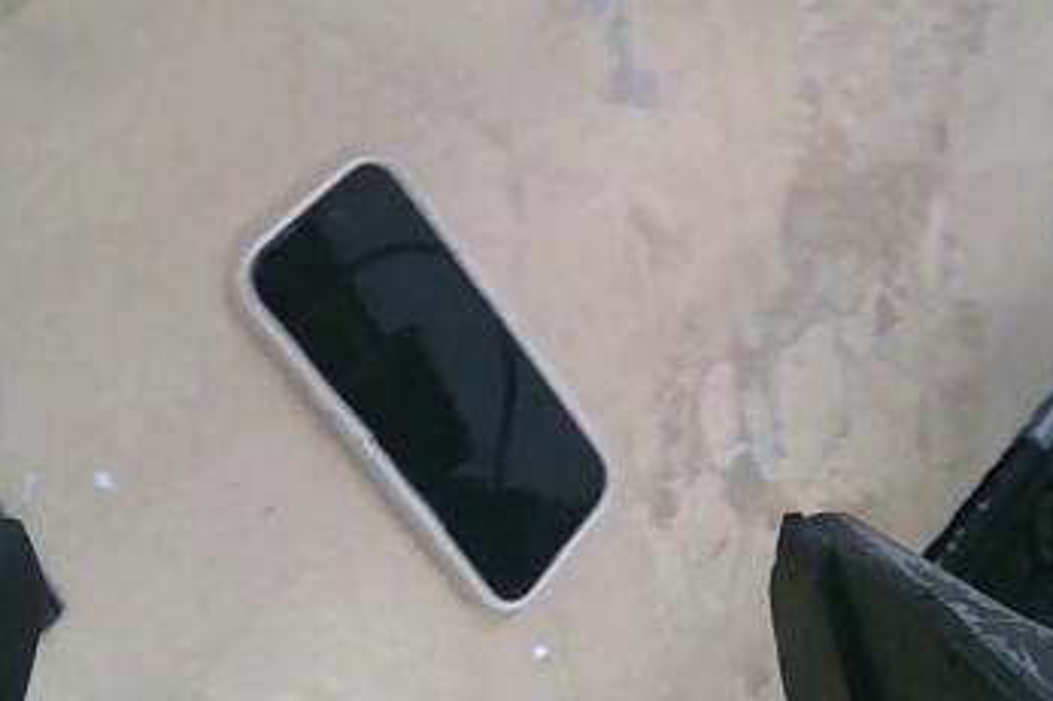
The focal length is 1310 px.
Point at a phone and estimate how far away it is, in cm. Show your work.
Pixel: (374, 314)
Edges: (293, 211), (566, 552)
Size in the image = √((566 - 293)² + (552 - 211)²) = 437 px
Physical size ≈ 15.0 cm
Depth = focal length · physical size / size in the image = 1310 · 15.0 / 437 = 45.0 cm
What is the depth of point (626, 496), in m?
0.488
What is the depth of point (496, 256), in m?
0.473
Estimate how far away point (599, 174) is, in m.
0.511
